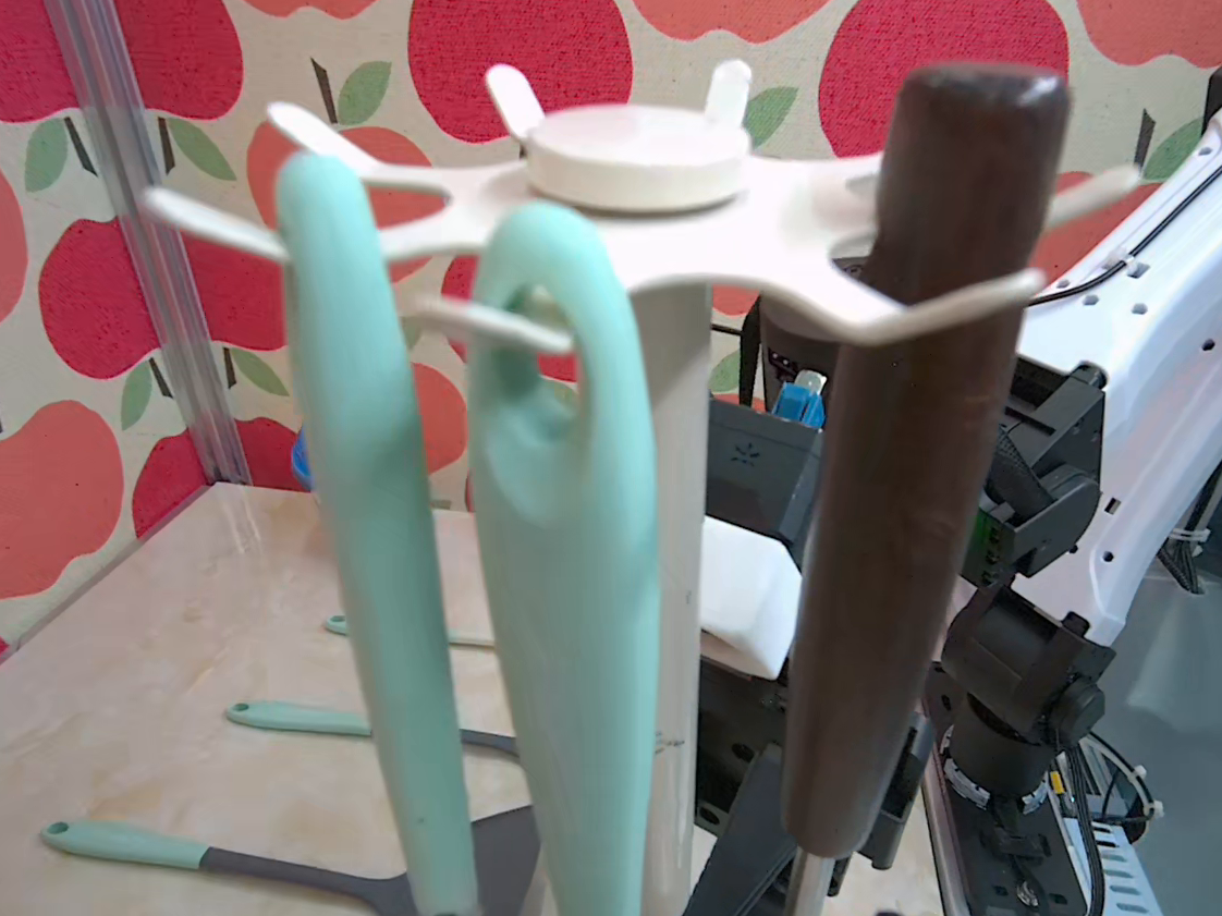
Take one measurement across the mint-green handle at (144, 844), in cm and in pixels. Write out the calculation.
Real size ≈ 10.4 cm
Edges: (42, 831), (205, 853)
Size in the image = √((205 − 42)² + (853 − 831)²) = 164 px
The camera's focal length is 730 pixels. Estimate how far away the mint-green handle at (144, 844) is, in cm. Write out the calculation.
Depth = focal length × real size / size in the image = 730 × 10.4 / 164 = 46.3 cm
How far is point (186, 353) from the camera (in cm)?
75.2
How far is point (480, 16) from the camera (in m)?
0.583
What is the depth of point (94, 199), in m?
0.658
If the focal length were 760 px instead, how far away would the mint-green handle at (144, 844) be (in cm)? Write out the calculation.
Depth = focal length × real size / size in the image = 760 × 10.4 / 164 = 48.2 cm
